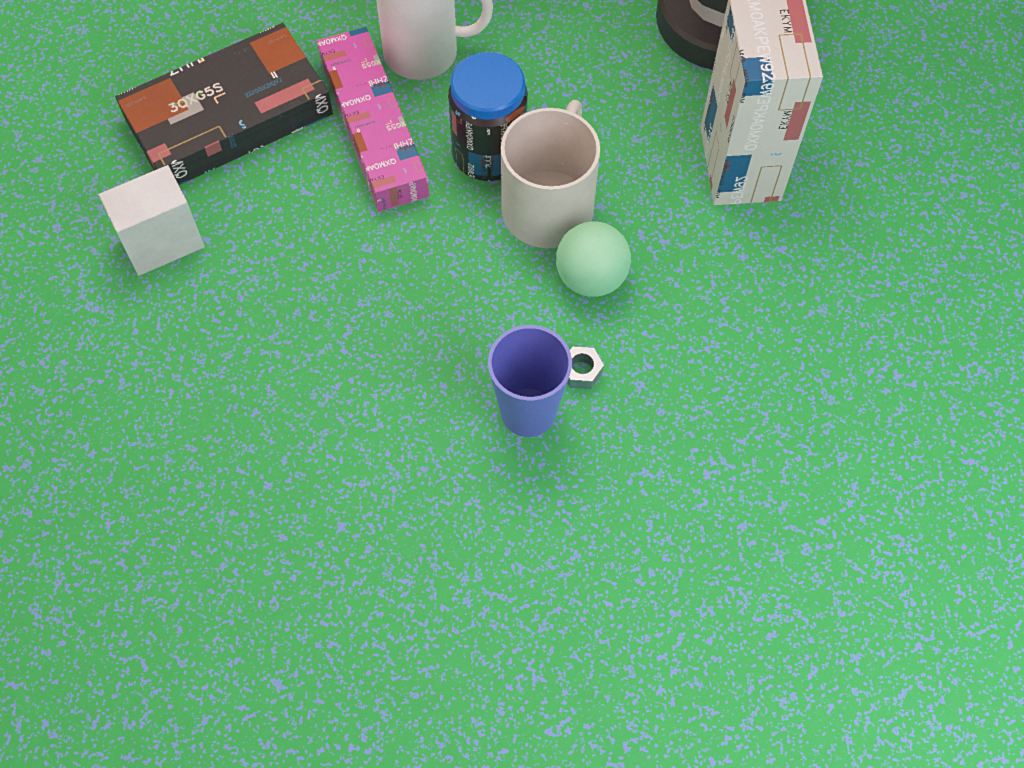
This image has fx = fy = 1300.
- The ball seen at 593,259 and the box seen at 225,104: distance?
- 15 inches.
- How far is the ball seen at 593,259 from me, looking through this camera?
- 44 inches.
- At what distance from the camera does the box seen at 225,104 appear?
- 49 inches.
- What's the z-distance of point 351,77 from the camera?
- 49 inches.
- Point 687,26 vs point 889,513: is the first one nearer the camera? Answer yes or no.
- No.
